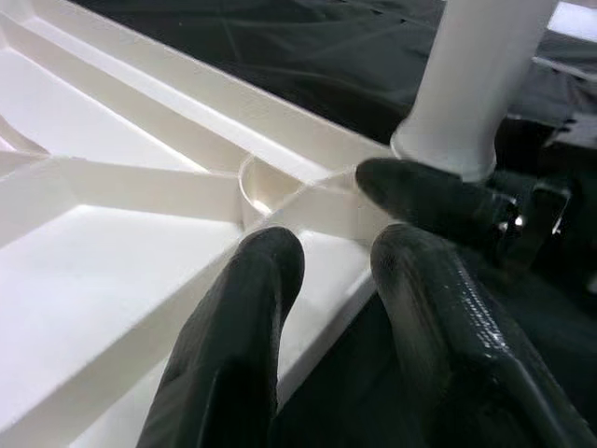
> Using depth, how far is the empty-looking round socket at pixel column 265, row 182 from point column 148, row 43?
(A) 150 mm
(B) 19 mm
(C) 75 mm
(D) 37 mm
A
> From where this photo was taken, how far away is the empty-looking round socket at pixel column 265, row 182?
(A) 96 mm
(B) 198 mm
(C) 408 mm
B
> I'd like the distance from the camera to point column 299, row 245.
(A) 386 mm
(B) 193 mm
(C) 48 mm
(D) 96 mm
D
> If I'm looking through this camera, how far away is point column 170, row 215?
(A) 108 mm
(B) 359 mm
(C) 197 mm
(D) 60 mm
C
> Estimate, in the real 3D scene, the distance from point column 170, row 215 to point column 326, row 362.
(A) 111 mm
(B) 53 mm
A
